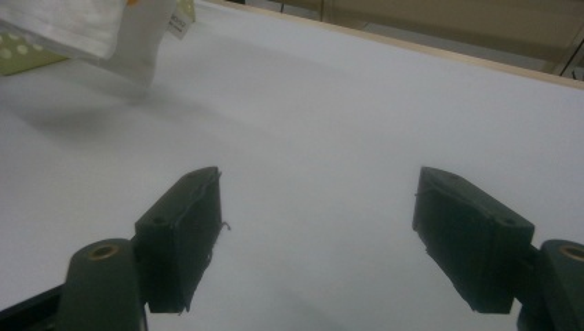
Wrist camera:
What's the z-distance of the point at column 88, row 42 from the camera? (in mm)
Its depth is about 205 mm.

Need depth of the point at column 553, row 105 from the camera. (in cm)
I'd say 30.1 cm.

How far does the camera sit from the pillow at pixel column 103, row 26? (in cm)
I'd say 20.5 cm.

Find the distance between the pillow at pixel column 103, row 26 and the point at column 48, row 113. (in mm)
About 120 mm.

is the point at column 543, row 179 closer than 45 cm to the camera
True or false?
true

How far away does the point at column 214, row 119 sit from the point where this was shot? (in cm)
It's roughly 26.7 cm from the lens.

